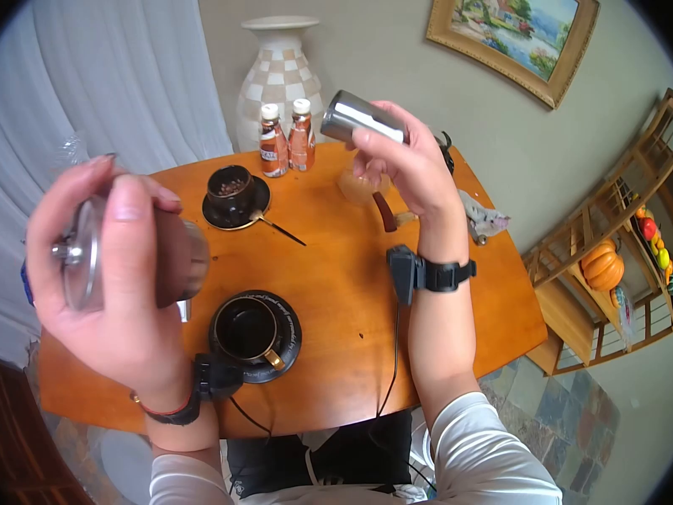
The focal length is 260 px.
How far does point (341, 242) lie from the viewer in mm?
480

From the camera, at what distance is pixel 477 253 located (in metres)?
0.494

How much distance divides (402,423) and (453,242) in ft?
1.416

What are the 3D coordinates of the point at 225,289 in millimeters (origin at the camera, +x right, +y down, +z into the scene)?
(-192, 63, 415)

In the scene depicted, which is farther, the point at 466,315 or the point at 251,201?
the point at 251,201

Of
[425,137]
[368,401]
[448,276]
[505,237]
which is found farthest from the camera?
[505,237]

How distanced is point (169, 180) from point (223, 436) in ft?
1.771

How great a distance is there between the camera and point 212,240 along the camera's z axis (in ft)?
1.463

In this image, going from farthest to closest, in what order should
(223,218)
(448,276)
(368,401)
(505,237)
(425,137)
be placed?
1. (505,237)
2. (223,218)
3. (368,401)
4. (448,276)
5. (425,137)

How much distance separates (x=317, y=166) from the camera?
1.823 ft

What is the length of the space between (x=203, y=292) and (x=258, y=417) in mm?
232

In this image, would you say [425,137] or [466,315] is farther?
[466,315]

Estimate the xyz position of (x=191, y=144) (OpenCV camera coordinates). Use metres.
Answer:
(-0.838, -0.640, 1.247)

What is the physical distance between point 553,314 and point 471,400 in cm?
101.9

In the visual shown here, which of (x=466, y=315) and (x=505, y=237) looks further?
(x=505, y=237)

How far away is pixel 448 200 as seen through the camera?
237 millimetres

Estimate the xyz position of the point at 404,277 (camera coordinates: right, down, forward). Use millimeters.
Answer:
(79, 28, 291)

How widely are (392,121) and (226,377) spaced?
0.886 feet

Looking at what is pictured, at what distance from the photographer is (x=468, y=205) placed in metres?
0.535

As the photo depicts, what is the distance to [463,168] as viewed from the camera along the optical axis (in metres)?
0.624

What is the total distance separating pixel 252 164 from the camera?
0.561 meters

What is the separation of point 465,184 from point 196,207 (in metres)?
0.642

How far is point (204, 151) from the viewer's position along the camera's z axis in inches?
52.75
